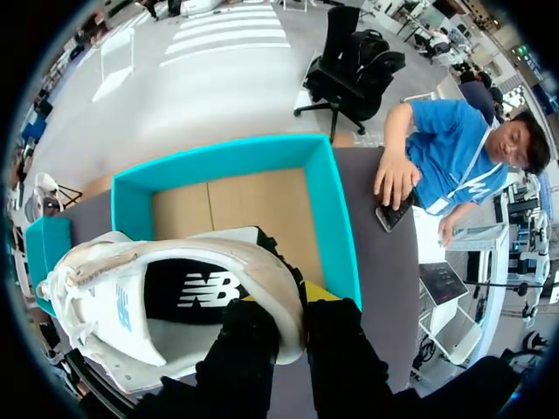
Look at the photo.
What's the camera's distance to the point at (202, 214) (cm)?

34.6 cm

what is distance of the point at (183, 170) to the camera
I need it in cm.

27.1 cm

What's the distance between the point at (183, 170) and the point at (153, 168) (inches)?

2.3 in

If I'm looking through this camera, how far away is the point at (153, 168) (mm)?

221 mm

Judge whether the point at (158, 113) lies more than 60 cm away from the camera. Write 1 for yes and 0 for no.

1

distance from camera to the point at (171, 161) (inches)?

8.9 in

